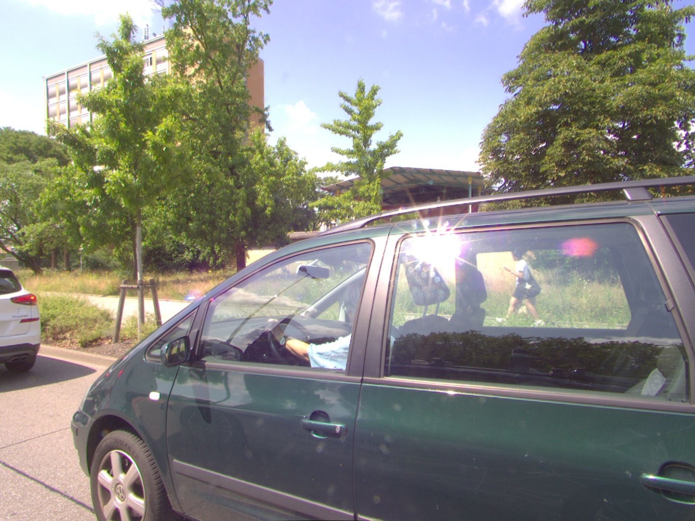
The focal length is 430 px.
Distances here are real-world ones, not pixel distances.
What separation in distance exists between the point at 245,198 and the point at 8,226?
81.1 feet

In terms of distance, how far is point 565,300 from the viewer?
1.47 meters

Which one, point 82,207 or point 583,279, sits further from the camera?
point 82,207

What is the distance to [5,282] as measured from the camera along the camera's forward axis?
613cm

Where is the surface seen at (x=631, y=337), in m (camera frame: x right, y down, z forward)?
(1.61, 0.42, 2.51)

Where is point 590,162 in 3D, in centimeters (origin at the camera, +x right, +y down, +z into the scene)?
(682, -264, 1247)

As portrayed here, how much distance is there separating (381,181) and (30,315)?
12898 millimetres

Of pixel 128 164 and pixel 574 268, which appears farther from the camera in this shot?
pixel 128 164

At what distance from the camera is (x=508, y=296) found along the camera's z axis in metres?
1.45

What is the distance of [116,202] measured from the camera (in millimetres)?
7427

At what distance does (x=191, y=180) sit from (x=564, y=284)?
8.03m

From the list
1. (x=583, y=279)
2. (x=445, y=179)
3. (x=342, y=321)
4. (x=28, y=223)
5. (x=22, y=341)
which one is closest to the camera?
(x=583, y=279)

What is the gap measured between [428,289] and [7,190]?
3217 cm

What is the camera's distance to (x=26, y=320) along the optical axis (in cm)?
570

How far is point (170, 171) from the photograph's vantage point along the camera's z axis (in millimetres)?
7811

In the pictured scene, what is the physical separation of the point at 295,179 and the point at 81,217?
8886 mm

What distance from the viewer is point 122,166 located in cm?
747

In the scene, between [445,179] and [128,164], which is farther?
[445,179]

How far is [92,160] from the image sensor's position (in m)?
7.11

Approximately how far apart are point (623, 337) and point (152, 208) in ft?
27.6

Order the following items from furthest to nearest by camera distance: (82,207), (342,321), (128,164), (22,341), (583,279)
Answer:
(82,207) > (128,164) > (22,341) > (342,321) > (583,279)

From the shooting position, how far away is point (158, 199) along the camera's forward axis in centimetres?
863

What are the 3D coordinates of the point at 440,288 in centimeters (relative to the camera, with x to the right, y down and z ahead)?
(36, 10, 170)
